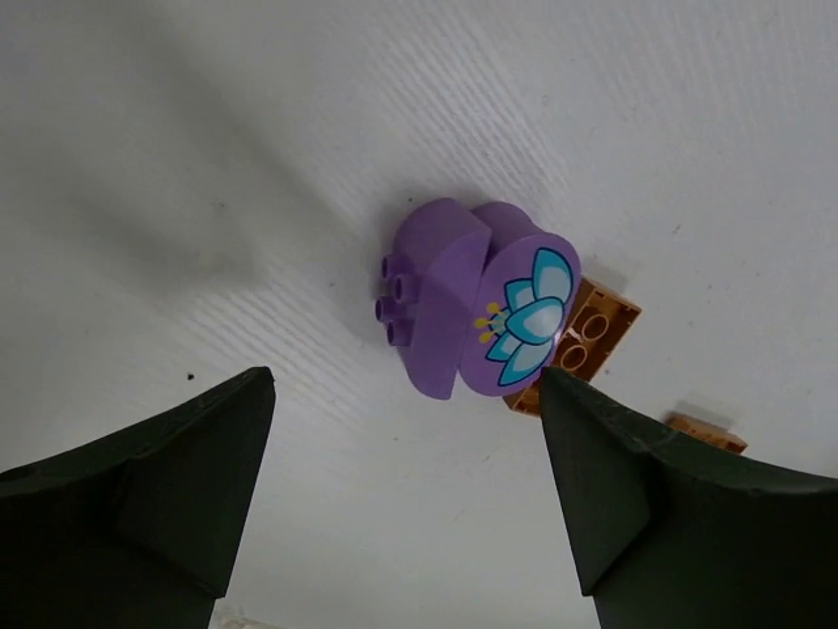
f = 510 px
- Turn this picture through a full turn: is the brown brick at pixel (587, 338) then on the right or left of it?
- right
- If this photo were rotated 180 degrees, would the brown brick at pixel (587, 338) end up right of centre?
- no
